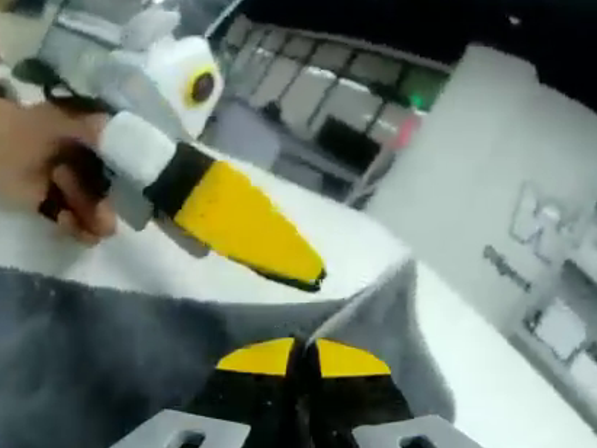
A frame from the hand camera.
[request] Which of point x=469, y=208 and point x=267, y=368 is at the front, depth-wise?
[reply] Point x=267, y=368
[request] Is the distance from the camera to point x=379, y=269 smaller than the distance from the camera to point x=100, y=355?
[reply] No
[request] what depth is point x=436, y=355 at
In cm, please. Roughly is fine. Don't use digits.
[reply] Thirty-nine centimetres
